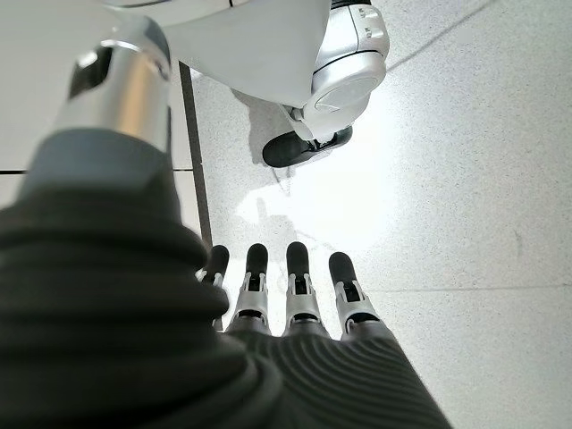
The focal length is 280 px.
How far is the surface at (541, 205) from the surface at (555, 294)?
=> ~17.4 cm
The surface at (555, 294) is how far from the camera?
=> ~54.8 cm
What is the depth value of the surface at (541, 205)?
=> ~54.3 cm
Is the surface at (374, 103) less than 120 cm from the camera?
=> yep
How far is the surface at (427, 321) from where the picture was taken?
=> ~57.8 cm
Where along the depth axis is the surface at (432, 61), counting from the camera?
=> ~55.2 cm
